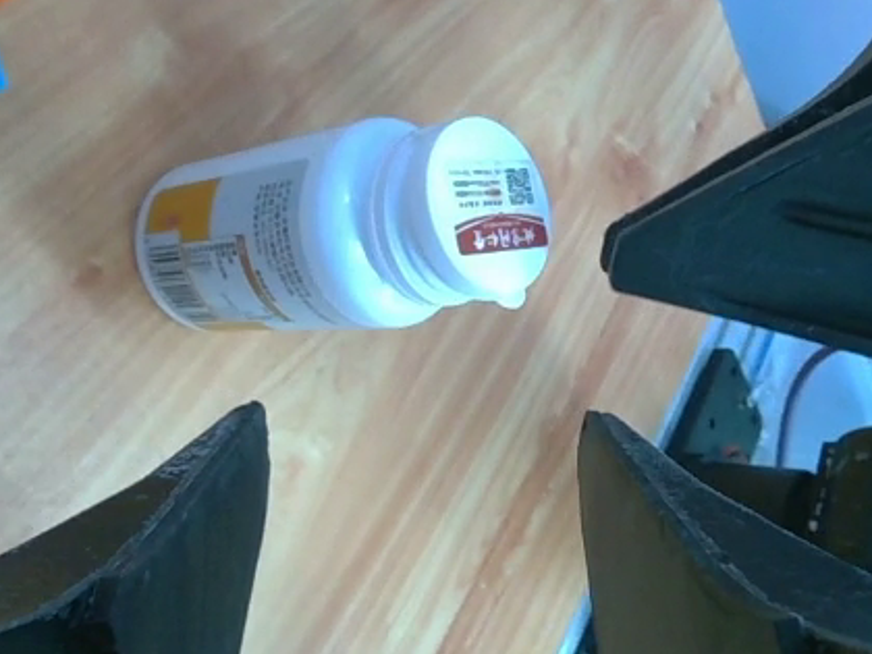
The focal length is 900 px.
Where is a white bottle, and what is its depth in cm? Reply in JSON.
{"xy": [362, 225], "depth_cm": 19.3}
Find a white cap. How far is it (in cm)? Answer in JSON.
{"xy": [472, 221], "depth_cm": 18.8}
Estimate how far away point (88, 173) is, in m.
0.240
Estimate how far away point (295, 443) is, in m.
0.290
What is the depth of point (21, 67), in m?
0.227
